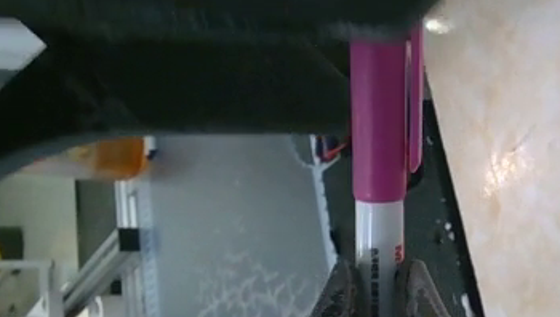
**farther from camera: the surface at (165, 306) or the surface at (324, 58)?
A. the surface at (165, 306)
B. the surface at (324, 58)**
A

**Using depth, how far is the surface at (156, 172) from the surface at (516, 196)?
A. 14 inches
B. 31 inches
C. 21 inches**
C

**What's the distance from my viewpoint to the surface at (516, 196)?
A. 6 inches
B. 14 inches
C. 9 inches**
B

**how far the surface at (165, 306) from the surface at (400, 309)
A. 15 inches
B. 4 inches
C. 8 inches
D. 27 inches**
D

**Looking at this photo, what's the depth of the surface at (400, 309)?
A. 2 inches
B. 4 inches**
B

